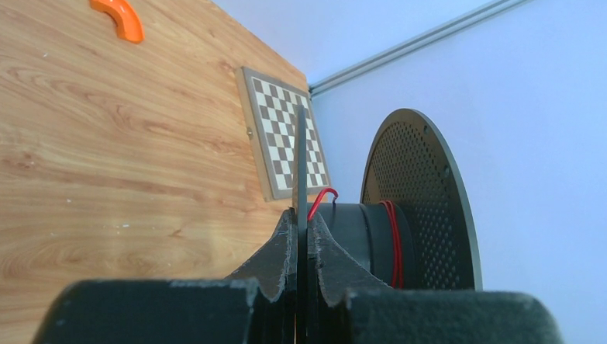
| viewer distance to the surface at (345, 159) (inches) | 39.9 |
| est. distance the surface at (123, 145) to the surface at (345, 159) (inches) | 26.6 |
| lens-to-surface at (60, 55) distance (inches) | 16.0 |
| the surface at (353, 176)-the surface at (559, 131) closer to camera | surface at (559, 131) |
